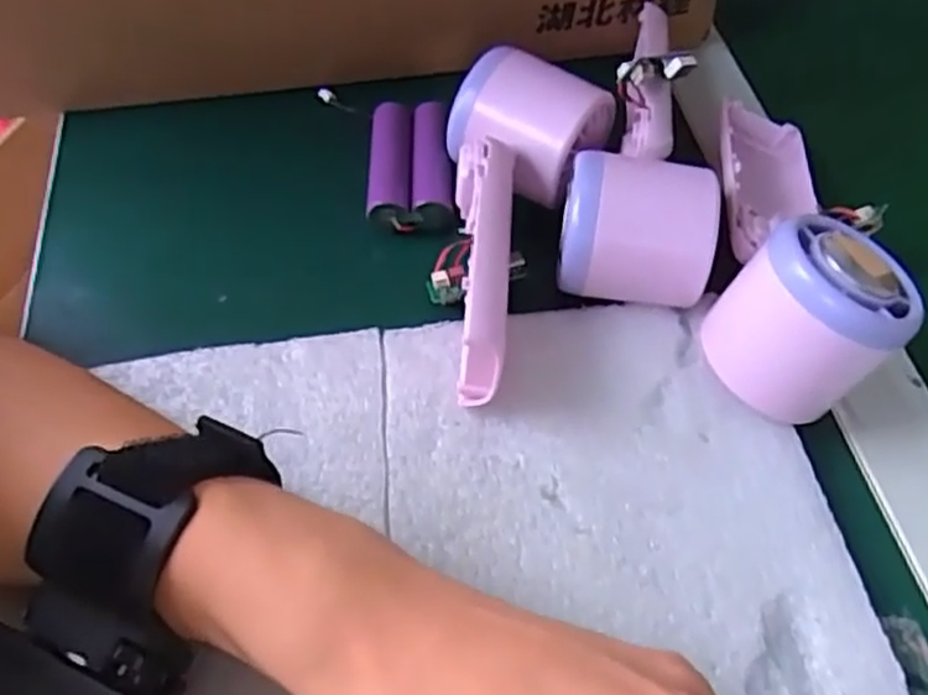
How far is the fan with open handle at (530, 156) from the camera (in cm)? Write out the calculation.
Edge pixels: (600, 87), (462, 405)
True size ≈ 13.6 cm
Apparent size = √((600 - 462)² + (405 - 87)²) = 347 px
Focal length ≈ 840 px
Distance from the camera = focal length × true size / apparent size = 840 × 13.6 / 347 = 32.9 cm
